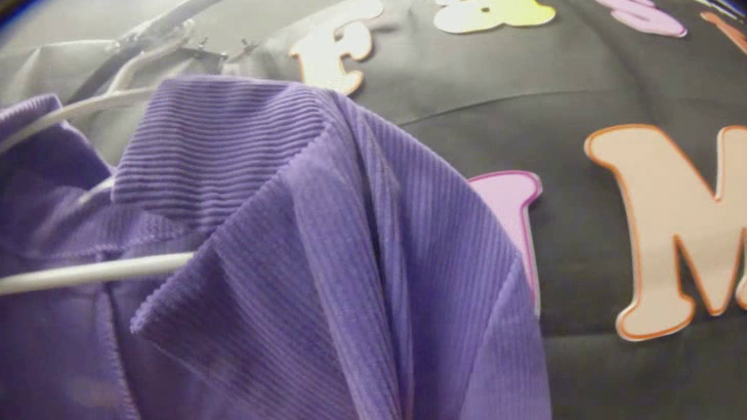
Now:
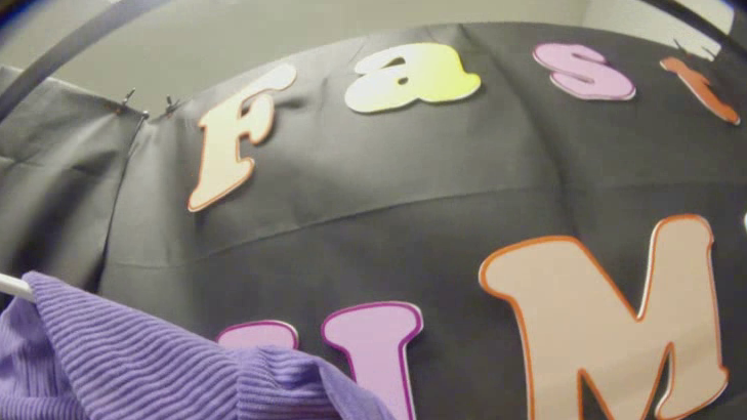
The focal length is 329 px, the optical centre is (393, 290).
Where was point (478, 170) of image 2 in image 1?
[569, 75]
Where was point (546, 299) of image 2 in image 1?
[642, 171]
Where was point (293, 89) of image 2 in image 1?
[383, 18]
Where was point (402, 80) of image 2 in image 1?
[484, 9]
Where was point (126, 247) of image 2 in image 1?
hidden
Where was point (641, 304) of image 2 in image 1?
[718, 188]
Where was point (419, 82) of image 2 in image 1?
[500, 11]
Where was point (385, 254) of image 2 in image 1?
[502, 136]
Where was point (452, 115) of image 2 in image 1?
[537, 35]
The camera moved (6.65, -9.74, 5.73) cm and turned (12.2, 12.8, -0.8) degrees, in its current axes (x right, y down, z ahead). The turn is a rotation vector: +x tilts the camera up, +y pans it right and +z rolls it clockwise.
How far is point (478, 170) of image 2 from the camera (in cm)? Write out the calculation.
In image 1: (569, 75)
Lens distortion: too large to triangulate
Depth by eye ≈ 38.7 cm
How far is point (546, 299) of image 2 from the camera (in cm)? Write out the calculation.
In image 1: (642, 171)
Lens distortion: too large to triangulate
Depth by eye ≈ 31.5 cm
